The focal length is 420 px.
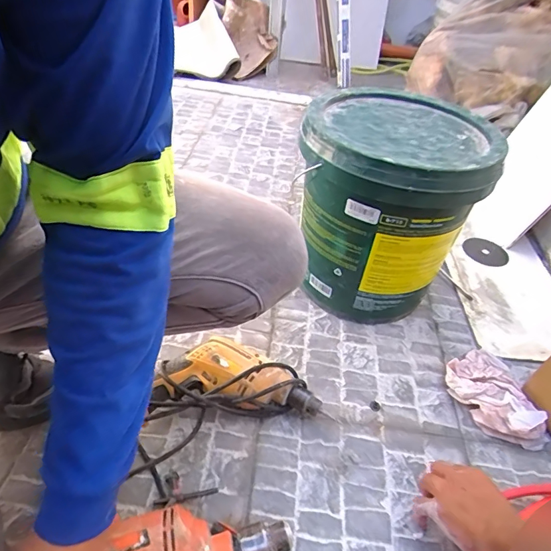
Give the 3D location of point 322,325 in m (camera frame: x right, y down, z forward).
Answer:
(0.086, 0.091, 0.767)

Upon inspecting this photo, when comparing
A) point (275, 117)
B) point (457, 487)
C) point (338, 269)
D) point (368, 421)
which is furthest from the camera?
point (275, 117)

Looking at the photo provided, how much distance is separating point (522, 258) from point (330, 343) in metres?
0.60

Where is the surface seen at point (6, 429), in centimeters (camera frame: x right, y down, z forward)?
(-36.0, 20.5, 56.7)

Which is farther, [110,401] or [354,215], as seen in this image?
[354,215]

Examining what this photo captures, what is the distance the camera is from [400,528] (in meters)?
0.53

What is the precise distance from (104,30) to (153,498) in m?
0.51

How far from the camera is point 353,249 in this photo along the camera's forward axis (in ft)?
2.17

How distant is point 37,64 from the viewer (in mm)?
210

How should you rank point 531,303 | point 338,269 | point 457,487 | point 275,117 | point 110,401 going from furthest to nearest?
point 275,117, point 531,303, point 338,269, point 457,487, point 110,401

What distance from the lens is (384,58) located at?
2024 mm

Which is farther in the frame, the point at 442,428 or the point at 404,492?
the point at 442,428

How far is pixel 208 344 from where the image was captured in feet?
2.08

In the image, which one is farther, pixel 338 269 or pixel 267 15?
pixel 267 15

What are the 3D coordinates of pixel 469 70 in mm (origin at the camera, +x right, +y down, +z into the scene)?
(562, -595, 1228)

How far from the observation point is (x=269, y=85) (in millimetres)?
1776

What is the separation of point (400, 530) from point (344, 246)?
390mm

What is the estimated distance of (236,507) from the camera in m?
0.53

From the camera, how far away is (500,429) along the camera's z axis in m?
0.63

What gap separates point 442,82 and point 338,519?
1.33 m

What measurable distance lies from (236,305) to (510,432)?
46.7 centimetres

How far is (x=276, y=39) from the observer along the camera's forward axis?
1.67 meters

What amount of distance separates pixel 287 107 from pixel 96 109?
1.43 metres
